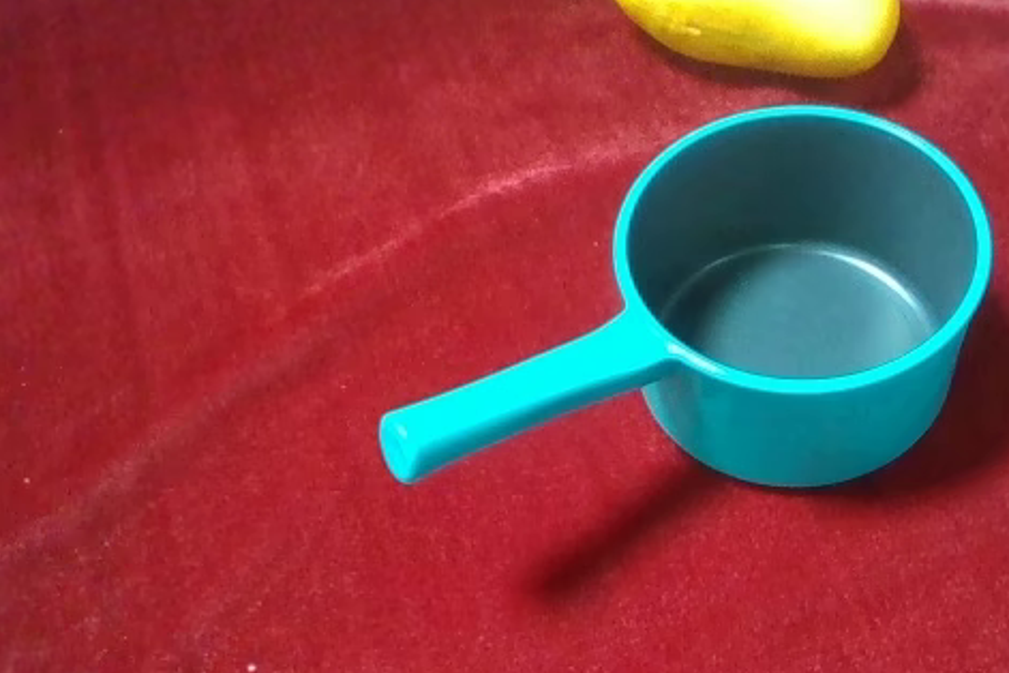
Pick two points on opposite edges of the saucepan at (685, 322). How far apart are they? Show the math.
Actual span ≈ 10.2 cm
Opposite edges: (684, 450), (687, 133)
Span in the image = sqrt((687 - 684)^2 + (450 - 133)^2) = 317 px
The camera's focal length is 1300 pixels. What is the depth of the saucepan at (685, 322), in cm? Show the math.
Depth = focal length * actual span / span in the image = 1300 * 10.2 / 317 = 41.8 cm
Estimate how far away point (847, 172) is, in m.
0.435
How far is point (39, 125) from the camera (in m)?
0.530
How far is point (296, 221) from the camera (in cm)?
49.3
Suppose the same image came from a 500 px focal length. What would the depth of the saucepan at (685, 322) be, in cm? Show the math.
Depth = focal length * actual span / span in the image = 500 * 10.2 / 317 = 16.1 cm
